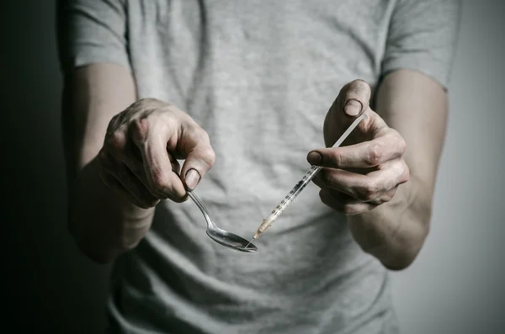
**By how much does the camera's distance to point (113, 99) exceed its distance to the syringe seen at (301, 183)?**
about 13.0 cm

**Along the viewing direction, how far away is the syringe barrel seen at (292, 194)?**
about 59.2 cm

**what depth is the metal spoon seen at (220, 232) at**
about 59.3 cm

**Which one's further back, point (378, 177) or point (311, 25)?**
point (311, 25)

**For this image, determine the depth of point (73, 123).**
about 72.8 cm

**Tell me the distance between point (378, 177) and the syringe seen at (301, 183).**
about 6.9 cm

